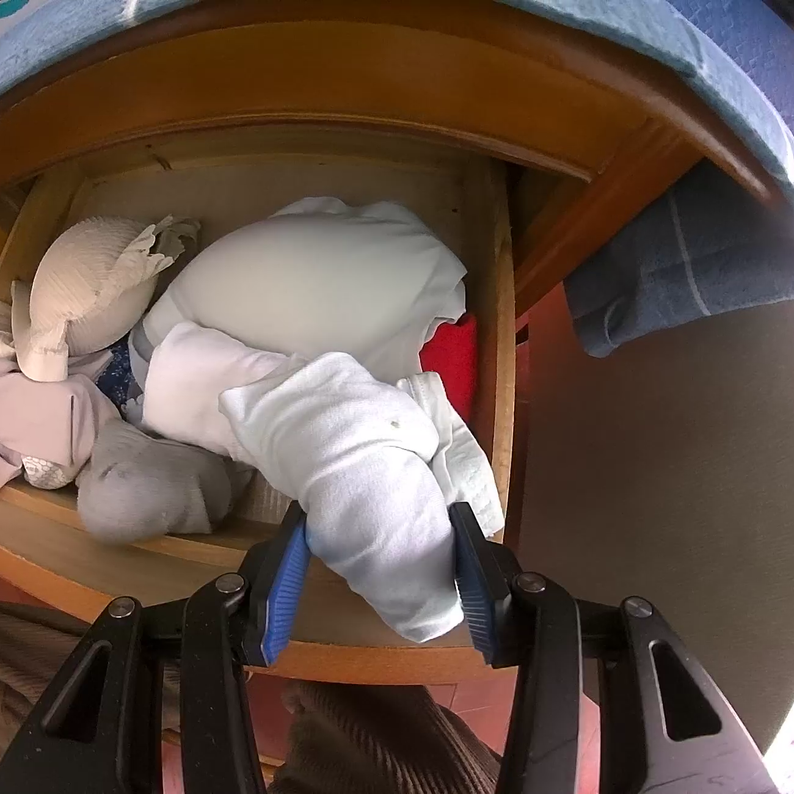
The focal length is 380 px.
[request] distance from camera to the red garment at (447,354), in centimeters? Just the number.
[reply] 17.6
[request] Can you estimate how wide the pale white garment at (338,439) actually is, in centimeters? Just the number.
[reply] 4.9
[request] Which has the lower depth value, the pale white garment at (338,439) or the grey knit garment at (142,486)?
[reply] pale white garment
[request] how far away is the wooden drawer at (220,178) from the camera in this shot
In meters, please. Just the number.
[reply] 0.242
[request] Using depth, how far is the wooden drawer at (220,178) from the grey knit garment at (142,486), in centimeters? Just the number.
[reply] 24.9
